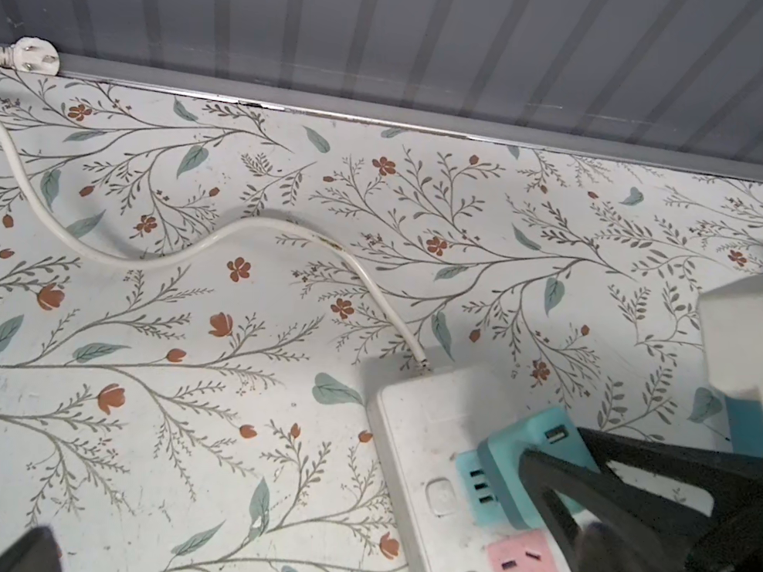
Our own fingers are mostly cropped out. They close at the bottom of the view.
### How far to go forward till I'm level with the power strip near x=432, y=417? Use a full sentence.
The axial distance from the jaws to the power strip near x=432, y=417 is 16.2 cm.

### How far apart sideways are the gripper tips and the power strip near x=432, y=417, and in what direction? Use a full sentence.
The off-center distance of the power strip near x=432, y=417 from the gripper centerline is 6.7 cm right.

